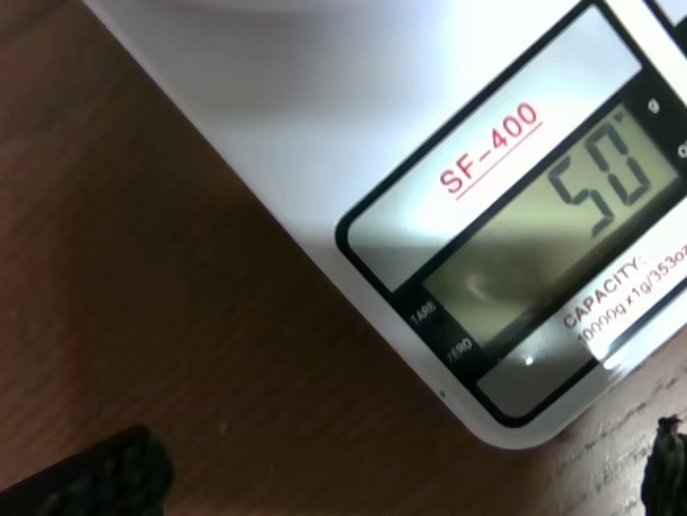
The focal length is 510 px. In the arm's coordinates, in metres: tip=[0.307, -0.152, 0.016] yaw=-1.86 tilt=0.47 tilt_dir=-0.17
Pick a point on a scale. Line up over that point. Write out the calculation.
Scale: at (535, 165)
Going straight down, the gripper lands at: (413, 426)
Gap right in the image ≈ 0.024 m
Gap up in the image ≈ 0.057 m
Image right, in the arm's axes = (cos(yaw), sin(yaw)) = (cos(-1.86), sin(-1.86)) = (-0.285, -0.958)
Image up, in the arm's axes = (-sin(yaw), cos(yaw)) = (0.958, -0.285)
Move = gap right × image right + gap up × image up = 0.024 × (-0.285, -0.958) + 0.057 × (0.958, -0.285) = (0.048, -0.039) m
New position = tip + move = (0.307, -0.152) + (0.048, -0.039) = (0.355, -0.191) m
Distance to move = √(0.048² + (-0.039)²) = 0.062 m
Lined up before the move (within 0.02 m)? 0.062 ≥ 0.02, so no
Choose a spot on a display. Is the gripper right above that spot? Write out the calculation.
Display: at (530, 252)
Going straight down, the gripper lands at: (413, 426)
Gap right in the image ≈ 0.023 m
Gap up in the image ≈ 0.040 m
Image right, in the arm's axes = (cos(yaw), sin(yaw)) = (cos(-1.86), sin(-1.86)) = (-0.285, -0.958)
Image up, in the arm's axes = (-sin(yaw), cos(yaw)) = (0.958, -0.285)
Move = gap right × image right + gap up × image up = 0.023 × (-0.285, -0.958) + 0.040 × (0.958, -0.285) = (0.032, -0.033) m
New position = tip + move = (0.307, -0.152) + (0.032, -0.033) = (0.339, -0.185) m
Distance to move = √(0.032² + (-0.033)²) = 0.046 m
Lined up (within 0.02 m)? 0.046 ≥ 0.02, so no
